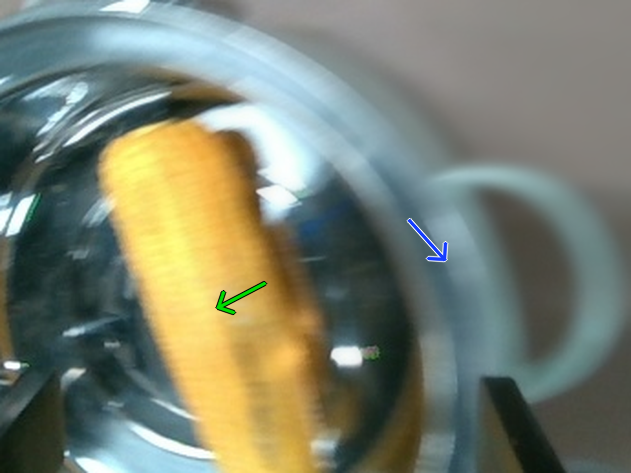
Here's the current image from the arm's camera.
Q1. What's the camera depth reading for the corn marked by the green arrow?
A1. approx. 24.3 centimeters

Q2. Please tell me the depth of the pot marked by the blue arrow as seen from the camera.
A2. approx. 19.6 centimeters

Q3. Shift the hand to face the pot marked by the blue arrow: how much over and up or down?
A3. right: 4.5 centimeters and up: 2.1 centimeters

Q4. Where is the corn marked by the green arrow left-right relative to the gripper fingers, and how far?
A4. left: 2.4 centimeters

